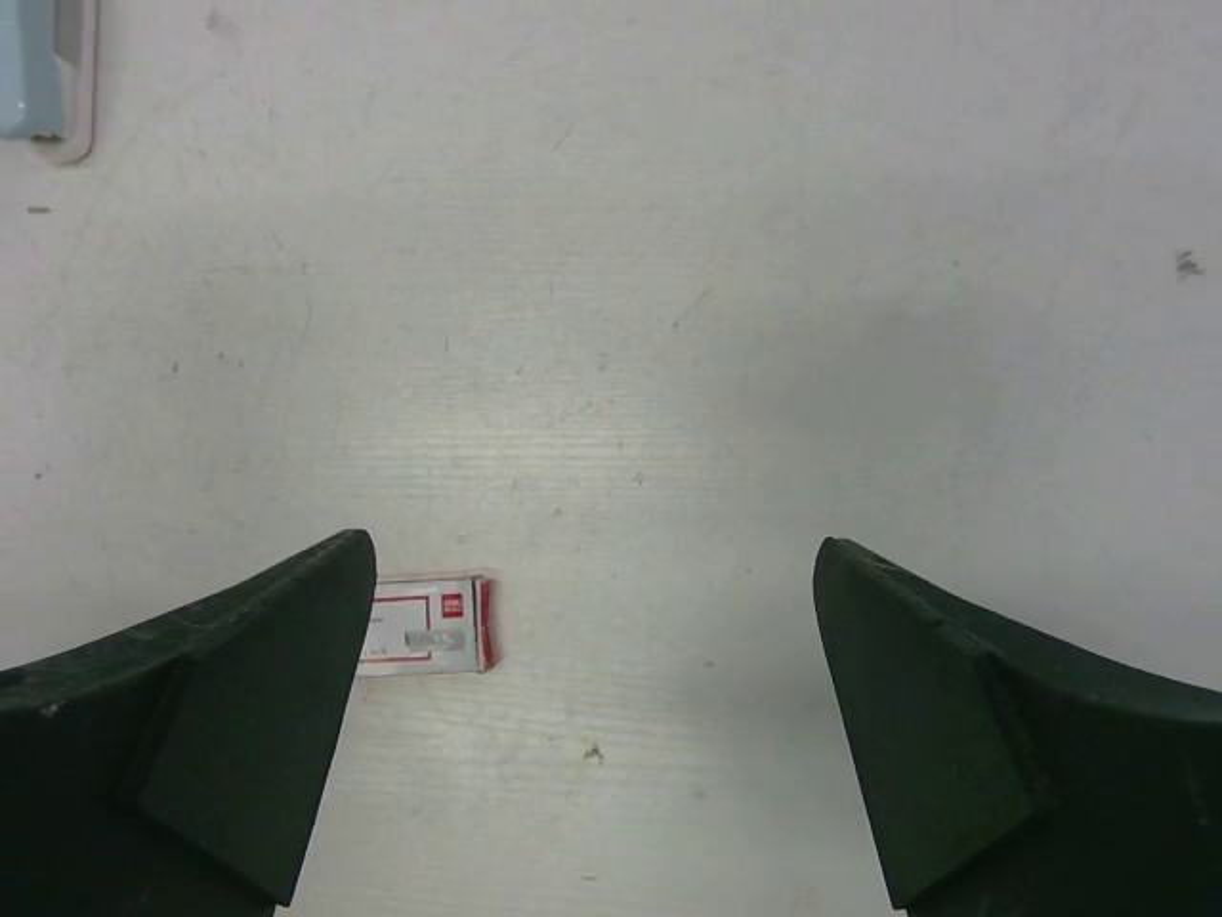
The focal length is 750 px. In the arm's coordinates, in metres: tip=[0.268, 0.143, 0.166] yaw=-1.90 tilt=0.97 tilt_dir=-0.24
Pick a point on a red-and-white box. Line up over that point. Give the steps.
Red-and-white box: at (430, 625)
Going straight down, the gripper lands at: (652, 541)
Offset right in the image ≈ -0.090 m
Offset up in the image ≈ -0.035 m
Image right, in the arm's axes = (cos(yaw), sin(yaw)) = (cos(-1.90), sin(-1.90)) = (-0.323, -0.946)
Image up, in the arm's axes = (-sin(yaw), cos(yaw)) = (0.946, -0.323)
Move = offset right * image right + offset up * image up = -0.090 * (-0.323, -0.946) + (-0.035) * (0.946, -0.323) = (-0.004, 0.096) m
Goal = tip + move = (0.268, 0.143) + (-0.004, 0.096) = (0.264, 0.239) m
Length of the move = sqrt((-0.004)^2 + 0.096^2) = 0.096 m
Lined up to begin with (within 0.02 m)? 0.096 >= 0.02, so no
